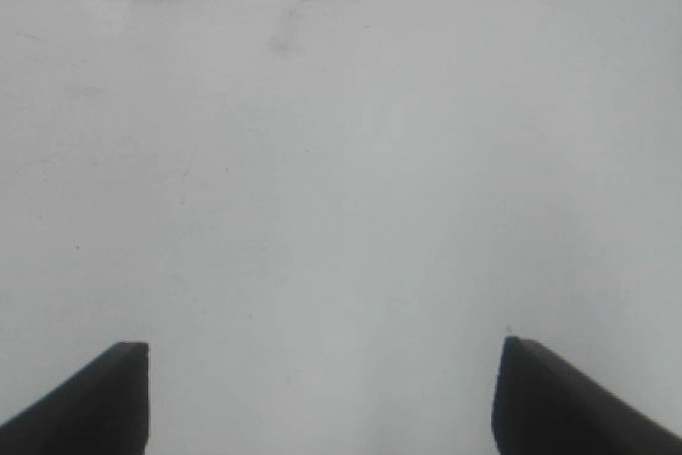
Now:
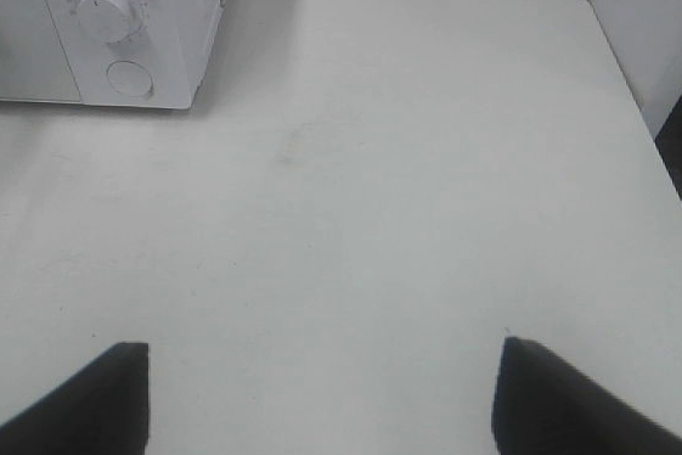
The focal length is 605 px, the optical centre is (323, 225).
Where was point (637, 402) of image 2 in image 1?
[641, 326]
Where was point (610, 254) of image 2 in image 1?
[632, 165]
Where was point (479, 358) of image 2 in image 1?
[483, 278]
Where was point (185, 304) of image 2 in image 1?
[174, 214]
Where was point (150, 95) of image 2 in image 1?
out of view
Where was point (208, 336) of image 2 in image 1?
[200, 249]
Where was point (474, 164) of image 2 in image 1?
[493, 55]
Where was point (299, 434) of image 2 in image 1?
[295, 355]
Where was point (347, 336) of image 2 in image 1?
[346, 252]
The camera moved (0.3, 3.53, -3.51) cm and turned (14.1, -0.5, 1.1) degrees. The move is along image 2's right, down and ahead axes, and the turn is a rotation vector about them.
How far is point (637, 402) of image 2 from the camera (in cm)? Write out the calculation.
Match in image 1: (641, 326)
Lens distortion: small
Without the rotation = (641, 326) rotated by (-14.1, 0.5, -1.1) degrees = (676, 483)
Disparity in y = 483 - 402 = 81 px
Pixels from centre = 483 - 225 = 258 px
Depth = (focal length * move down - pixels from centre * move ahead) / disparity = (605 * 3.53 - 258 * (-3.51)) / 81 = (2135.65 - (-905.58)) / 81 = 3041.23 / 81 = 37.5 cm
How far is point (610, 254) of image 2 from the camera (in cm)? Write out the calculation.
Match in image 1: (632, 165)
Lens distortion: small
Without the rotation = (632, 165) rotated by (-14.1, 0.5, -1.1) degrees = (640, 309)
Disparity in y = 309 - 254 = 55 px
Pixels from centre = 309 - 225 = 84 px
Depth = (focal length * move down - pixels from centre * move ahead) / disparity = (605 * 3.53 - 84 * (-3.51)) / 55 = (2135.65 - (-294.84)) / 55 = 2430.49 / 55 = 44.2 cm
